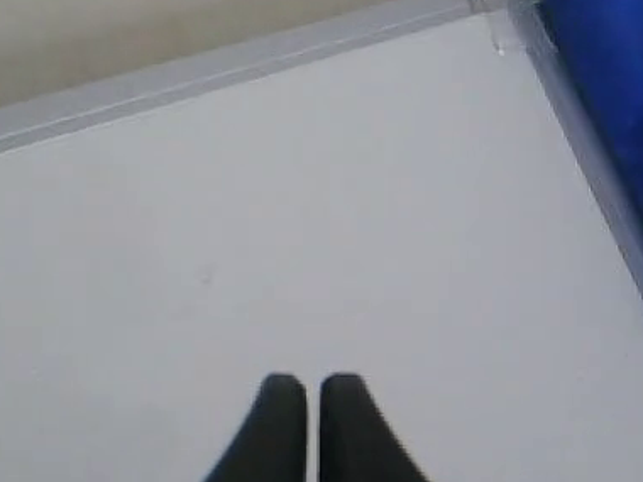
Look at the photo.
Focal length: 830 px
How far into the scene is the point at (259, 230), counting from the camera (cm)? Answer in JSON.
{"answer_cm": 26.9}

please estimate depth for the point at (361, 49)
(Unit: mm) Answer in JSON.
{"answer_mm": 294}

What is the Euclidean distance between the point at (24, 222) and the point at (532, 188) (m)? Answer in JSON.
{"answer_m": 0.171}

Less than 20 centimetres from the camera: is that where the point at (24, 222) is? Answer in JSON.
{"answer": false}

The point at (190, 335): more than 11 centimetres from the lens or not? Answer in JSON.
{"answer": true}

